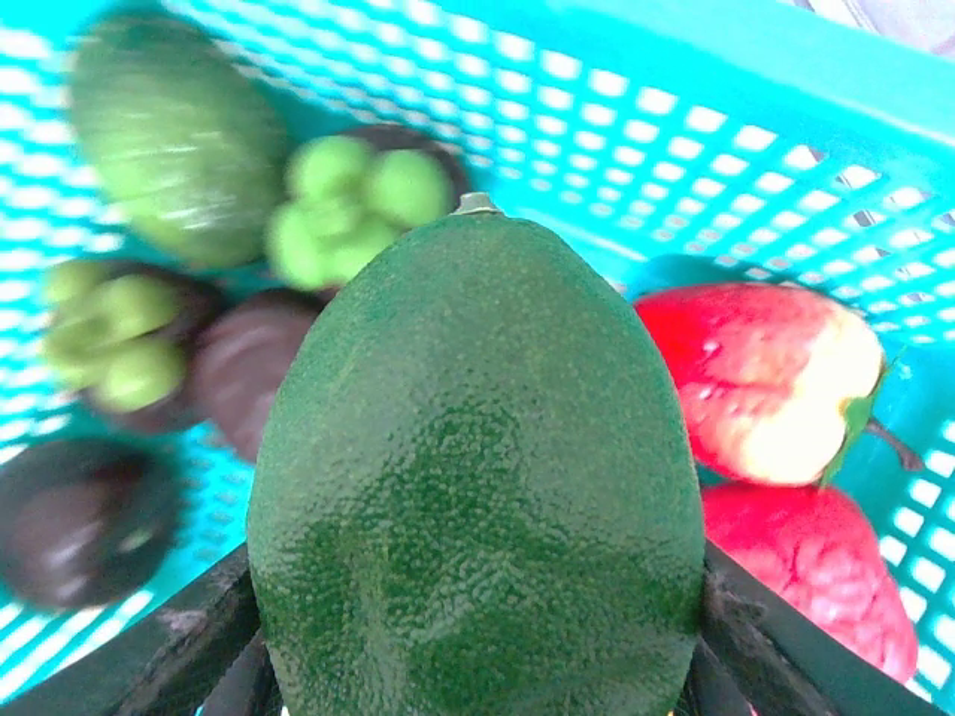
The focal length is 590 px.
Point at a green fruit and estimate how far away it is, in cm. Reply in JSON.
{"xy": [478, 478], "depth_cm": 6.5}
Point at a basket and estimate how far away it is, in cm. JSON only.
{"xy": [672, 90], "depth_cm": 11.3}
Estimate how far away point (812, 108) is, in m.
0.100
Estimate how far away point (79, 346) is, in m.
0.173
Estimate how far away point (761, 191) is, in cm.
13.5
